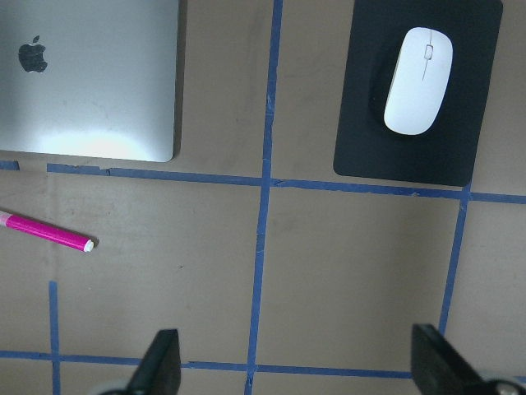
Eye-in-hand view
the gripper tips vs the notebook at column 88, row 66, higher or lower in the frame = lower
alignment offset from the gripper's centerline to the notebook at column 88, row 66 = left: 20.3 cm, up: 17.0 cm
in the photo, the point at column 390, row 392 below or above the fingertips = below
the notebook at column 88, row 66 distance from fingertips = 38.0 cm
